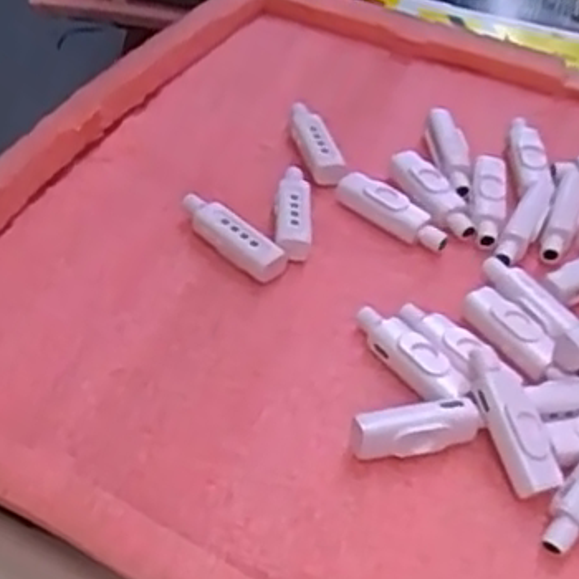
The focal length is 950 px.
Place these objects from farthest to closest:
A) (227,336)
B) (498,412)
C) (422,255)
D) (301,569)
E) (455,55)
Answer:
(455,55) → (422,255) → (227,336) → (498,412) → (301,569)

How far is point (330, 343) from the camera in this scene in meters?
0.387

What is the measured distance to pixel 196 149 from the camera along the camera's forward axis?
18.53 inches

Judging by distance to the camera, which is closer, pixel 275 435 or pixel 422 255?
pixel 275 435

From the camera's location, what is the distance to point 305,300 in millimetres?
403

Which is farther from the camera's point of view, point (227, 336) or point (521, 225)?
point (521, 225)

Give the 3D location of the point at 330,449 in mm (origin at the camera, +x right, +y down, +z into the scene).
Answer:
(14, 58, 342)

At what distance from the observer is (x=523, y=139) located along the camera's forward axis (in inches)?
19.08

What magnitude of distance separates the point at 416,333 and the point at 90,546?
0.510 feet

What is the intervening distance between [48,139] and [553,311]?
23.7 cm

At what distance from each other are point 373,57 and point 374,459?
0.290 m

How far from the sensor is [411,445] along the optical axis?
0.341 metres

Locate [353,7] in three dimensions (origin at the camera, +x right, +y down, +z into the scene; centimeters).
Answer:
(3.7, -16.8, 58.4)

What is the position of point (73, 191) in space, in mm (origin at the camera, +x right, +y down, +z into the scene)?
(-102, -47, 444)

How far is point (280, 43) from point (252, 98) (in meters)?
0.061

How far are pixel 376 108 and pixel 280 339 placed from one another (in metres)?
0.223

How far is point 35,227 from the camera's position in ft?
1.365

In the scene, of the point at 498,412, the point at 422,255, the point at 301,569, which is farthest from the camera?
the point at 422,255

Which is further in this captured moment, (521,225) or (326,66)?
(326,66)

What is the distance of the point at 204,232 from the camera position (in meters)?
0.419

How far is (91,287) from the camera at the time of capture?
0.395m

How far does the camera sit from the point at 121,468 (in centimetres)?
32.0

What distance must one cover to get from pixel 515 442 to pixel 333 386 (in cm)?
7.1
